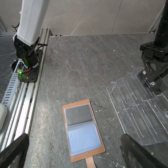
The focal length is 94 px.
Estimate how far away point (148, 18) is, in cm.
61.8
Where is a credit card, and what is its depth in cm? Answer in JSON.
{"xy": [152, 84], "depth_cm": 28.3}
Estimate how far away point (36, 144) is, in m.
0.288
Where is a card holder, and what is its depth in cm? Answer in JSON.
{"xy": [86, 153], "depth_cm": 27.1}
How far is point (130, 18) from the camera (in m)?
0.614
